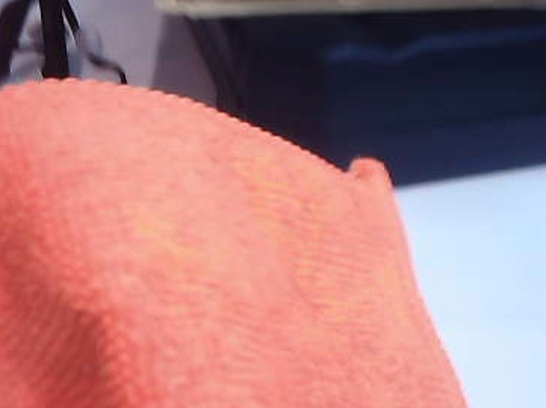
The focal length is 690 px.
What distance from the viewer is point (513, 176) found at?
1.308 feet

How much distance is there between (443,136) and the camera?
360 millimetres

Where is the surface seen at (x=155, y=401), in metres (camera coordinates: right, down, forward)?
(-0.015, 0.026, 0.089)

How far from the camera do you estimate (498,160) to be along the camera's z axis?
1.269 feet

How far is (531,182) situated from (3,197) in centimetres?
34.9

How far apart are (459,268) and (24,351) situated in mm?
269

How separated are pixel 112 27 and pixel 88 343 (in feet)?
1.530

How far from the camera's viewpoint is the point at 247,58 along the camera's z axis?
339 millimetres

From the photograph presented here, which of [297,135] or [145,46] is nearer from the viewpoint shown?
[297,135]

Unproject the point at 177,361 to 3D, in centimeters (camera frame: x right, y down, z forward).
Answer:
(-1.3, 2.1, 9.2)

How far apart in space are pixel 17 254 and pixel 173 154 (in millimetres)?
28

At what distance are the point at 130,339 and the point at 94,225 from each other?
1.7 centimetres

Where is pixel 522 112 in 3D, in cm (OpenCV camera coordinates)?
(13.2, -4.8, 36.5)

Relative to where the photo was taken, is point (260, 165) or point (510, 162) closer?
point (260, 165)

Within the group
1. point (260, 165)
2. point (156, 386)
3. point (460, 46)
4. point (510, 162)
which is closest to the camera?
point (156, 386)

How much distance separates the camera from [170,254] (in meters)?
0.100

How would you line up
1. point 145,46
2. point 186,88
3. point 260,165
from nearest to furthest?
1. point 260,165
2. point 186,88
3. point 145,46

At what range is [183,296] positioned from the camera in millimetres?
98

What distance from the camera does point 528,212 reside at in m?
0.373

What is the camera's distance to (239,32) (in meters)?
0.345

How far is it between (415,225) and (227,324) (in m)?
0.271

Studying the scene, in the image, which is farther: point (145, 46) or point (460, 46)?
point (145, 46)

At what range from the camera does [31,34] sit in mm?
471
